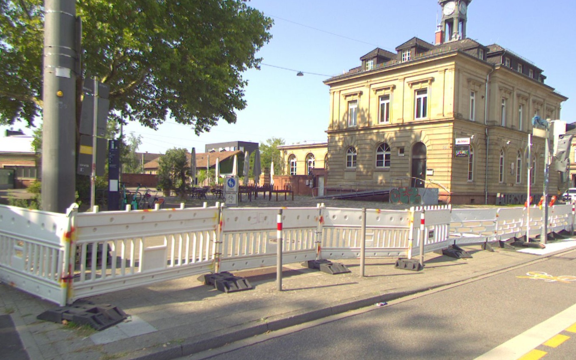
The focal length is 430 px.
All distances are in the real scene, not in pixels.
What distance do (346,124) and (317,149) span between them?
10577 millimetres

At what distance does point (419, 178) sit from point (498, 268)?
24612 mm

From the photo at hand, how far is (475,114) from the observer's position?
106 feet

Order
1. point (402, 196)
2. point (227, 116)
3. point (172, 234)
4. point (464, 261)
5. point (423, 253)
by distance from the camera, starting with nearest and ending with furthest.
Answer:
point (172, 234) → point (464, 261) → point (423, 253) → point (227, 116) → point (402, 196)

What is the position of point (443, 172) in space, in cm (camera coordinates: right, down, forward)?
(1094, -49, 3021)

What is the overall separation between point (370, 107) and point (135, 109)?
18.5 meters

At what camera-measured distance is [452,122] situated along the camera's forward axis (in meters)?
29.8

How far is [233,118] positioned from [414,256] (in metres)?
12.9

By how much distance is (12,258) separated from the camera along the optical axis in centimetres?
514

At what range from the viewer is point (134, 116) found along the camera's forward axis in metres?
32.9

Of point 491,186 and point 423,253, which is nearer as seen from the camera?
point 423,253

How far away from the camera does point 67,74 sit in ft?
20.6

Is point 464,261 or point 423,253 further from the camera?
point 423,253

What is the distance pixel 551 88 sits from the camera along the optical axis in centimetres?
3921

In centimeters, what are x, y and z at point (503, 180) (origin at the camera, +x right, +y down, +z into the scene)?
(1720, 2, 3425)

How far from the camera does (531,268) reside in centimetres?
823

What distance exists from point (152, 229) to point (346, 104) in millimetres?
33772

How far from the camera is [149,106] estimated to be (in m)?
31.5

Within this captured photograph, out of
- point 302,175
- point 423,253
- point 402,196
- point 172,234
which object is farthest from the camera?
point 302,175

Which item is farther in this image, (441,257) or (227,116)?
(227,116)

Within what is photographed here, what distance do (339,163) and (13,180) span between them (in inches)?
1206

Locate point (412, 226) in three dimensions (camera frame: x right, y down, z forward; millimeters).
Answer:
(2488, 884, 8526)

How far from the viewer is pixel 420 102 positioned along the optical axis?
32.4 metres
